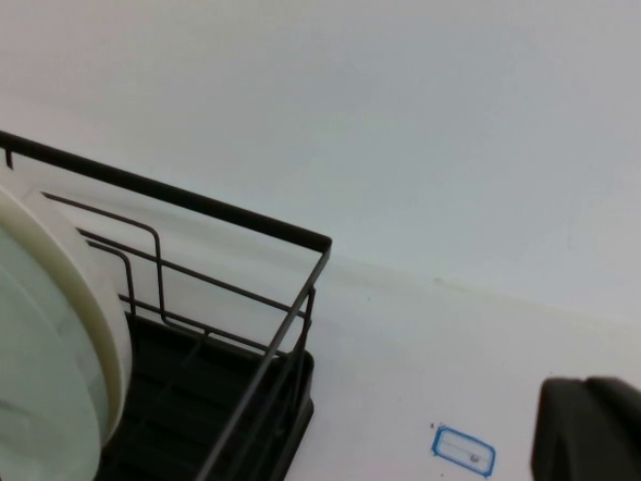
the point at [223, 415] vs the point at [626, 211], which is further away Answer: The point at [626, 211] is the farther one.
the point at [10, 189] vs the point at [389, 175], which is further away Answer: The point at [389, 175] is the farther one.
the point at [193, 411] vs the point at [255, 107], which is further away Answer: The point at [255, 107] is the farther one.
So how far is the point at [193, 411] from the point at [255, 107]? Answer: Roughly 245mm in a straight line.
